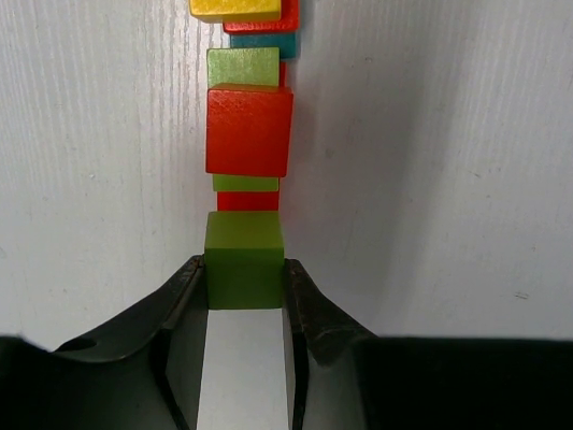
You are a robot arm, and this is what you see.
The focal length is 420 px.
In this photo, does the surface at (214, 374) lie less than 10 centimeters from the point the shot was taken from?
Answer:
No.
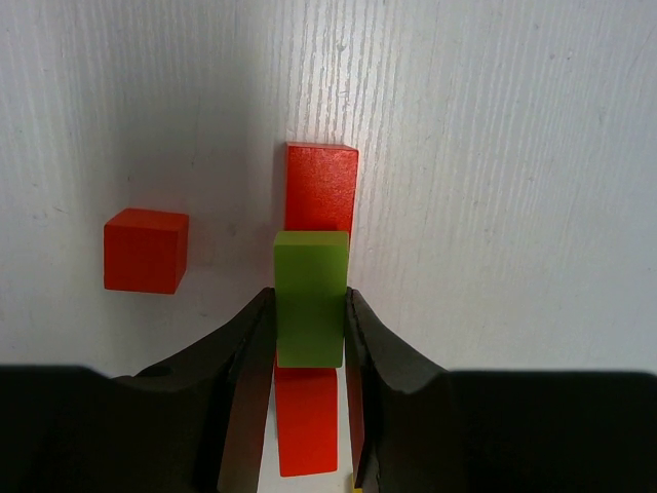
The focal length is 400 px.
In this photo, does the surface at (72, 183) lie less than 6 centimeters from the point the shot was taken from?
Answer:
No.
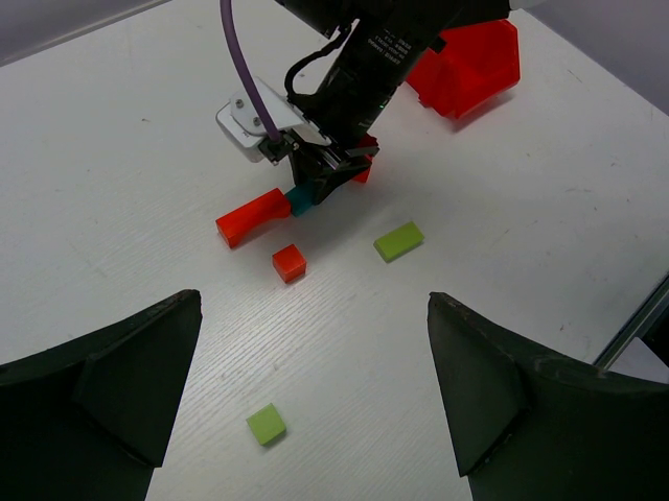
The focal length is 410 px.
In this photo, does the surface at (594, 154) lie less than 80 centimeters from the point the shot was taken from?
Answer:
Yes.
